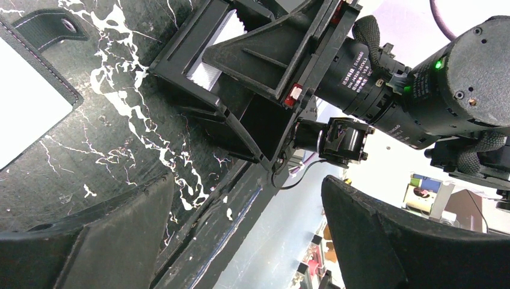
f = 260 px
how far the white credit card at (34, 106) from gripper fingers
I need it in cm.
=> 15.6 centimeters
